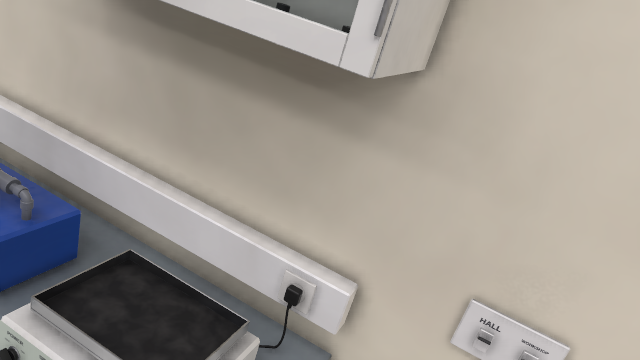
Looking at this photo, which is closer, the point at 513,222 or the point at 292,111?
the point at 513,222

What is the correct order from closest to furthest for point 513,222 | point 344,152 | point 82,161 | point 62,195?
point 513,222, point 344,152, point 82,161, point 62,195

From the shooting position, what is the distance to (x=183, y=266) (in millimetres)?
1326

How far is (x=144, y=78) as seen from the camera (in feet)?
3.989

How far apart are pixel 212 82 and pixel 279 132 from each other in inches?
8.34

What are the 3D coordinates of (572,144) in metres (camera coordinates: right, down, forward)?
(0.446, -0.063, 0.829)

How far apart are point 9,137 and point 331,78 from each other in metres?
1.064

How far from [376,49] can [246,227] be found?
681 millimetres

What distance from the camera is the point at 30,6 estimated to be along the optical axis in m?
1.332

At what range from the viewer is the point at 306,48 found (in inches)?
25.80

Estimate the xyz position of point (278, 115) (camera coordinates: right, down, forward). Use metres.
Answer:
(-0.095, -0.147, 1.071)

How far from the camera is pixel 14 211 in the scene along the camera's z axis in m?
1.089

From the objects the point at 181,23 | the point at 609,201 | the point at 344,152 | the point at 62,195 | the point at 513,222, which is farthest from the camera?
the point at 62,195

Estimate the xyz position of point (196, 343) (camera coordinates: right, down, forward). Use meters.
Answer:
(-0.242, 0.320, 0.919)

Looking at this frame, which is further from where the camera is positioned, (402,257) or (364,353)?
(364,353)

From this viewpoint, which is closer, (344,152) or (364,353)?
(344,152)

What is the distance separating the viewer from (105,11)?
1.217 meters

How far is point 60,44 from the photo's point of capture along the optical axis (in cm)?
131.8

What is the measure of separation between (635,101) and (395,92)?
40.8 cm

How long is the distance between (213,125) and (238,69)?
0.159m

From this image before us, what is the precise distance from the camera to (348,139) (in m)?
1.011

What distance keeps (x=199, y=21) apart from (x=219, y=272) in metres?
0.646

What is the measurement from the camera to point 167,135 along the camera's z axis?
1.230 metres
